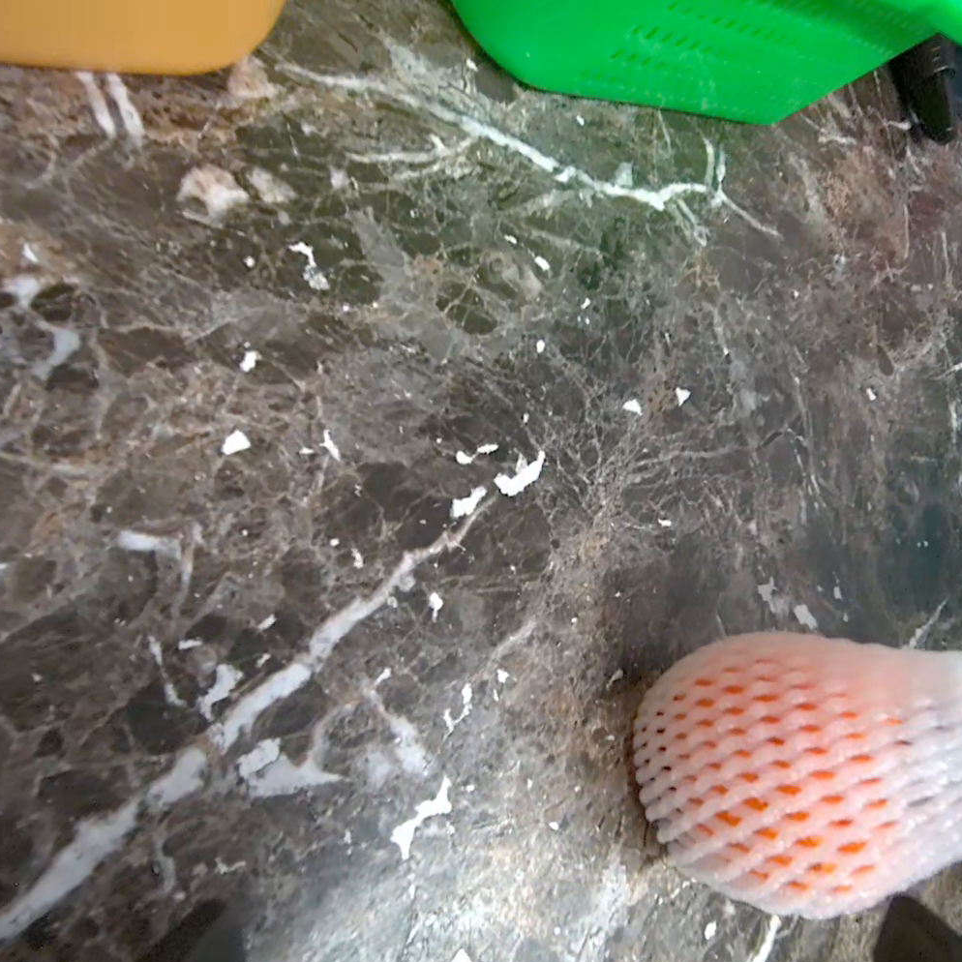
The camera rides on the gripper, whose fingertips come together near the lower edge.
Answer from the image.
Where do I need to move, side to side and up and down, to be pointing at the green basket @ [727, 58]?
63 millimeters right; 134 millimeters up

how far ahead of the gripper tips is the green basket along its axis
around 221 millimeters

